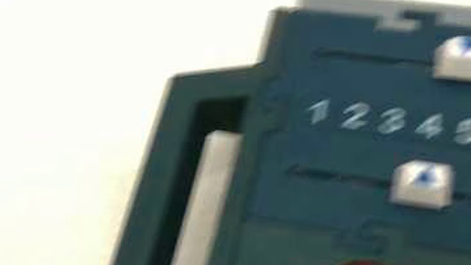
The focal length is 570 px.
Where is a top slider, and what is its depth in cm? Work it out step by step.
Location: (465, 59)
Edges: (463, 36), (463, 80)
Size in pixels = 80 − 36 = 44 px
Real size ≈ 1.8 cm
Distance from the camera = focal length × real size ÷ size in pixels = 570 × 1.8 ÷ 44 = 23.3 cm
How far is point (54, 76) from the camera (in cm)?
36.9
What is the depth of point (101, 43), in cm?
37.5
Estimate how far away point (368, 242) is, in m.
0.21
